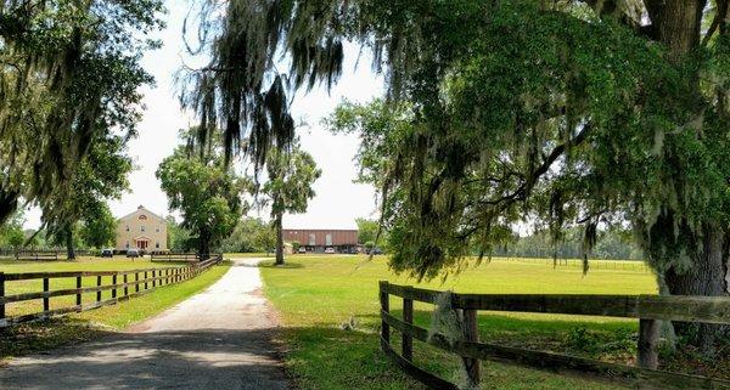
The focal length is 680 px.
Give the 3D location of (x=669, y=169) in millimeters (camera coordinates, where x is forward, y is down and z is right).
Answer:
(9406, -355, 4231)

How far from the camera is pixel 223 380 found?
795cm

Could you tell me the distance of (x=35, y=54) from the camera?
42.4ft

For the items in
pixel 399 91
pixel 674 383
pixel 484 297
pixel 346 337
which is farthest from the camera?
pixel 346 337

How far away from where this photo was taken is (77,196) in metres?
19.4

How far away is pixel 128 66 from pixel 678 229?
34.4 feet

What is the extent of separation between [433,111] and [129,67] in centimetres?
665

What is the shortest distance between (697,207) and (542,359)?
5576mm

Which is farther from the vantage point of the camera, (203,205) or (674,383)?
(203,205)

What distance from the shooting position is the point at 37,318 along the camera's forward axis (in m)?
13.7

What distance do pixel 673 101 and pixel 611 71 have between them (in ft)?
3.95

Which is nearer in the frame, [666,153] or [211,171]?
[666,153]

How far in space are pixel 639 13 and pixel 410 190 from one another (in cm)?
572

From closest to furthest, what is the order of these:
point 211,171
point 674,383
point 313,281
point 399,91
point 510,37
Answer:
1. point 674,383
2. point 510,37
3. point 399,91
4. point 313,281
5. point 211,171

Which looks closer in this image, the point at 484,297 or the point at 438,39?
the point at 484,297

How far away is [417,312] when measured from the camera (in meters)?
22.2

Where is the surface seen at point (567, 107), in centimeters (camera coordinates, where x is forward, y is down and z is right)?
(977, -126, 292)

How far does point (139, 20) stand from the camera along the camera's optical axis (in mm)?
13328

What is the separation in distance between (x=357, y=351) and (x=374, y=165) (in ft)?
27.2

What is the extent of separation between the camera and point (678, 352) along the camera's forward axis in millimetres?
10297

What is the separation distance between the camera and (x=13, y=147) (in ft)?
54.4

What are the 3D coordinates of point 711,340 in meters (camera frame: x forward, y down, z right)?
(10.66, 2.30, 5.44)

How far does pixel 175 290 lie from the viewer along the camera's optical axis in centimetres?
2870
